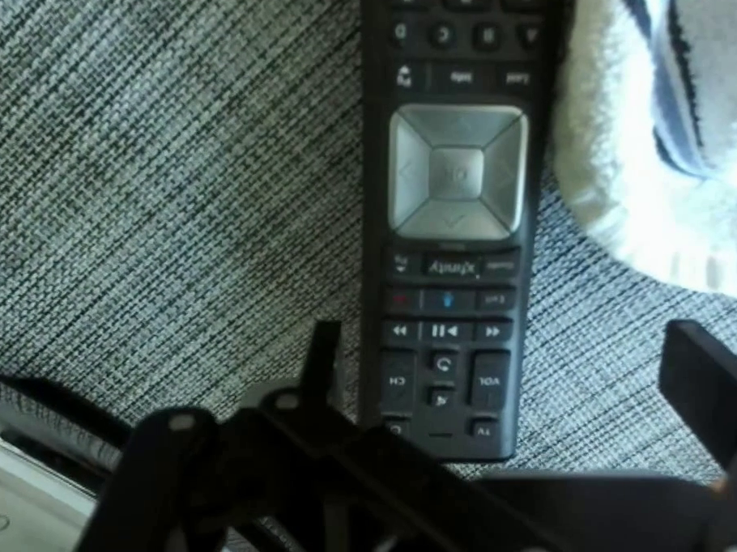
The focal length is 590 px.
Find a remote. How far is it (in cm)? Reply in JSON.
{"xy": [460, 24], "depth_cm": 13.3}
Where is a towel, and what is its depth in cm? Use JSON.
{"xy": [730, 136], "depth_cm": 13.0}
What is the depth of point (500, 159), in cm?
14.4
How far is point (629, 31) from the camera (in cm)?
11.5
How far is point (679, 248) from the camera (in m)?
0.152
